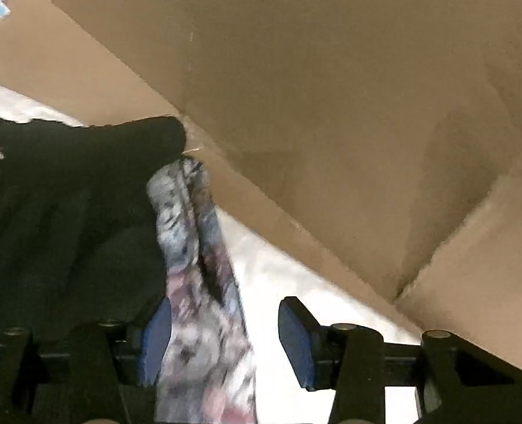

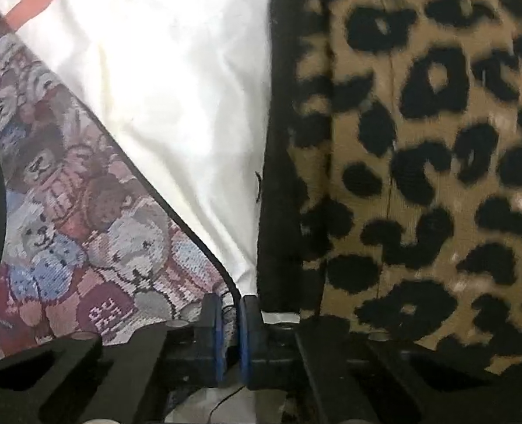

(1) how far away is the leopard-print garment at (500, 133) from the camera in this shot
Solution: roughly 11.9cm
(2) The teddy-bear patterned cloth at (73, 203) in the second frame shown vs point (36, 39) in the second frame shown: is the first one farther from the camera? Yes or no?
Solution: no
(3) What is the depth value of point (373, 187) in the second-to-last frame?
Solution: roughly 22.8cm
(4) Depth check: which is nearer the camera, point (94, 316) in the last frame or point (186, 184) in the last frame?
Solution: point (94, 316) in the last frame
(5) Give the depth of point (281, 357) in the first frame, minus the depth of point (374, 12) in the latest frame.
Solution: 10.4cm
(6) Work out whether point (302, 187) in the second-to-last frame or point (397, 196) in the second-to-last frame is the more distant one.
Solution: point (302, 187) in the second-to-last frame
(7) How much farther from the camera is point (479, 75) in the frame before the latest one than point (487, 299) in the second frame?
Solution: 2.3cm
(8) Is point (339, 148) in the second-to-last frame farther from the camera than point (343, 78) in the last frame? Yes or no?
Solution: yes
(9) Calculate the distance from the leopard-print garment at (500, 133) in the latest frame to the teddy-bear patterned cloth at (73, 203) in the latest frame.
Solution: roughly 17.7cm
